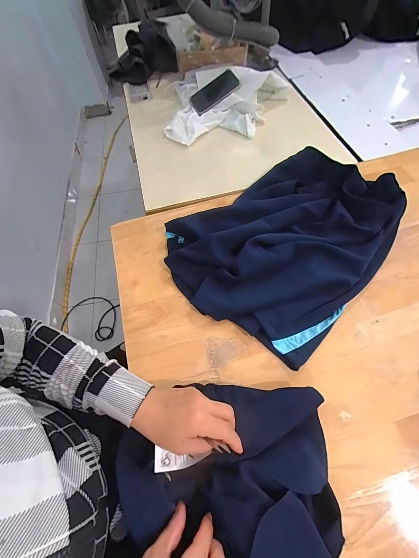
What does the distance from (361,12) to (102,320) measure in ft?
5.227

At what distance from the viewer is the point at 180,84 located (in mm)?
798

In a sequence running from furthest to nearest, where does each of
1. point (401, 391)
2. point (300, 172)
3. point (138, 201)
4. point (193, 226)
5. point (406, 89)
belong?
point (138, 201) → point (406, 89) → point (300, 172) → point (193, 226) → point (401, 391)

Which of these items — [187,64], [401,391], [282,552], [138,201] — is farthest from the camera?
[138,201]

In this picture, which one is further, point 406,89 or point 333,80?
point 406,89

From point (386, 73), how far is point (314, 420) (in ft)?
4.344

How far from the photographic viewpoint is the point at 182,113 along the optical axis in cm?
73.5

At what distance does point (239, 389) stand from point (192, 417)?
95 millimetres

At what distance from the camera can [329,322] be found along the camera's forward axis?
414mm

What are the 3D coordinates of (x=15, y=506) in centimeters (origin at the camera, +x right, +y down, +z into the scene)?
(-13.9, 16.3, 17.8)

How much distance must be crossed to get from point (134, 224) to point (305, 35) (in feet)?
3.433

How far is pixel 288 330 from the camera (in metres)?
0.411

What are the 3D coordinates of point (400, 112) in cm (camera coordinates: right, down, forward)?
(80.8, -70.4, 105.4)

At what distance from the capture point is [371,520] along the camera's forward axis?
0.303m

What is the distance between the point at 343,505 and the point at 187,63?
116.3 cm

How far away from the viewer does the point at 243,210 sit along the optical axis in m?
0.507

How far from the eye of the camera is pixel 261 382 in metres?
0.382

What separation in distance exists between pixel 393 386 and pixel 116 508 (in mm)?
409

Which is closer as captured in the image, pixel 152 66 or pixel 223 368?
pixel 223 368

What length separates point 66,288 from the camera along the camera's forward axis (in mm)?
1292

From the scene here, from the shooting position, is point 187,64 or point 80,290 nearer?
point 187,64

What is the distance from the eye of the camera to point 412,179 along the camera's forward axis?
576 millimetres

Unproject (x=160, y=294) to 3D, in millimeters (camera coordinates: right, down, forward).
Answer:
(-90, 29, 458)
